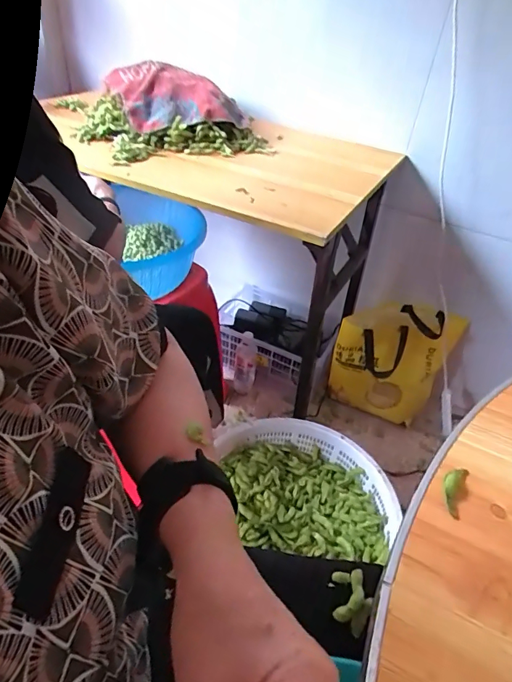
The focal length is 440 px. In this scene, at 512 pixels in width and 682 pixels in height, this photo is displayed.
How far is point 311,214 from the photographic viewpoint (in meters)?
0.808

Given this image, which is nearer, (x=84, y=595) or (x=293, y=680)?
(x=293, y=680)

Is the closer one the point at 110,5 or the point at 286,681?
the point at 286,681

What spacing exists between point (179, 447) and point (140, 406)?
4.7 centimetres

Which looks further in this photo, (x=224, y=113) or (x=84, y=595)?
(x=224, y=113)

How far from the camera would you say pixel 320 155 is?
1.040 meters

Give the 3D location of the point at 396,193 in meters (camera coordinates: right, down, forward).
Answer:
(0.387, -0.406, 1.205)

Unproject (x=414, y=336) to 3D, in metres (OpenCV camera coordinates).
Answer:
(0.444, -0.013, 1.226)

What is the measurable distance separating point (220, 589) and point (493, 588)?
0.223m

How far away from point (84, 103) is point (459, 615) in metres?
1.313

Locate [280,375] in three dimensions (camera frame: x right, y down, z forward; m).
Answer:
(0.077, 0.109, 1.387)

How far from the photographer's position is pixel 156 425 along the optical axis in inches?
12.15

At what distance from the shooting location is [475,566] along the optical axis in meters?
0.327

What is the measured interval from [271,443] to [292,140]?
0.751 meters

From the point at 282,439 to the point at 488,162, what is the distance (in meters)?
1.109

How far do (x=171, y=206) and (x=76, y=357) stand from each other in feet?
2.908

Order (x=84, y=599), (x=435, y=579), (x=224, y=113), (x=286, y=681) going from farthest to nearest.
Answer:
(x=224, y=113) → (x=435, y=579) → (x=84, y=599) → (x=286, y=681)

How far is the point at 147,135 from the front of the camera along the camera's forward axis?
0.950 metres

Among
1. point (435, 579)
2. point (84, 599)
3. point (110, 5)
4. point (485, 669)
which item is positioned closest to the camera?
point (84, 599)

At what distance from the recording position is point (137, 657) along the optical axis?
303mm

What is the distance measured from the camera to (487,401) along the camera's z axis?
1.501ft

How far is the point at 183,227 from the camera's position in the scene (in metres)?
1.085

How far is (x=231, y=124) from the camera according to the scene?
1025 millimetres
